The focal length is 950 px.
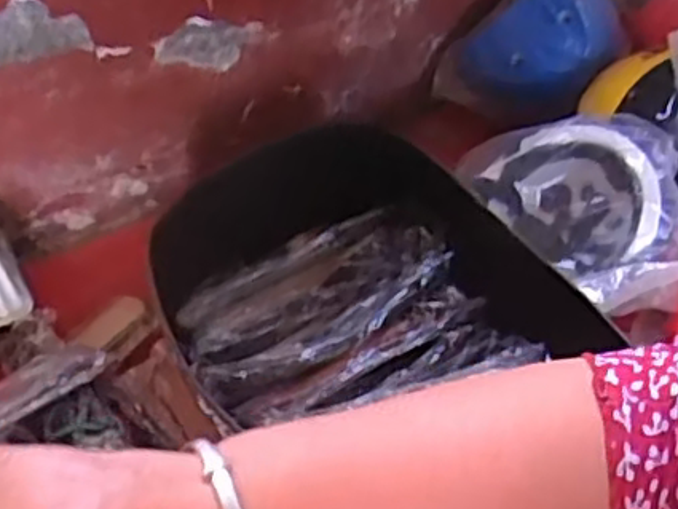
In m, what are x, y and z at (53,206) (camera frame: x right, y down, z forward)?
(-0.328, -0.055, 1.121)

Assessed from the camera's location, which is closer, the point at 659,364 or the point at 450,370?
the point at 659,364

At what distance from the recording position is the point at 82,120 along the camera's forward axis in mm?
1062

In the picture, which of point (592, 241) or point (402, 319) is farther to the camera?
point (592, 241)

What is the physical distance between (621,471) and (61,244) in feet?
3.06

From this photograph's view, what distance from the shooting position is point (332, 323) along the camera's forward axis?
1.00 m

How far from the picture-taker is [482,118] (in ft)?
4.21

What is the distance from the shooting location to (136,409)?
0.97 meters

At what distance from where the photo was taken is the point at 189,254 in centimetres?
105.2

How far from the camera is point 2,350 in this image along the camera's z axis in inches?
39.05

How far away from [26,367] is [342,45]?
1.724 ft

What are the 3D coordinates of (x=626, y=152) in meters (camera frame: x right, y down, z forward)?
(0.315, -0.112, 1.027)

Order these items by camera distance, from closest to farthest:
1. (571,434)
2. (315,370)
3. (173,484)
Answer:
1. (173,484)
2. (571,434)
3. (315,370)

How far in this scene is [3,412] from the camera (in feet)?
2.90

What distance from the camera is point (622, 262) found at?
0.97m

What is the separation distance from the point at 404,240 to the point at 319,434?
2.315 ft

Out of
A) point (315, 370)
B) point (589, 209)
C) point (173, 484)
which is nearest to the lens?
point (173, 484)

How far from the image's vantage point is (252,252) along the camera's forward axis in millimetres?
1073

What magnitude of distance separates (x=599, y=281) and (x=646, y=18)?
0.50m

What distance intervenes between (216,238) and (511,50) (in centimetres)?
43.8

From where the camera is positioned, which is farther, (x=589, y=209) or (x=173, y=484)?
(x=589, y=209)

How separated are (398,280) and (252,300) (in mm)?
157

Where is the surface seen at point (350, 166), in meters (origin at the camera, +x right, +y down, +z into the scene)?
(0.013, -0.095, 1.037)
